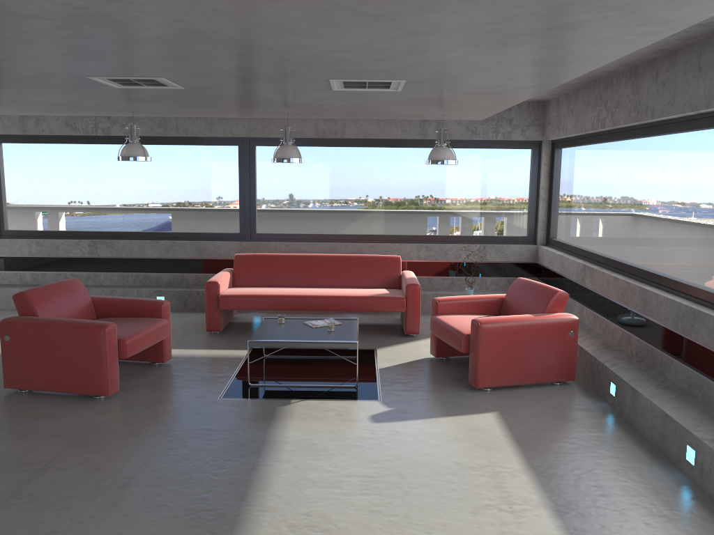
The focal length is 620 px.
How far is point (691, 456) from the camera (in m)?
4.059
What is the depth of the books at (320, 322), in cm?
637.9
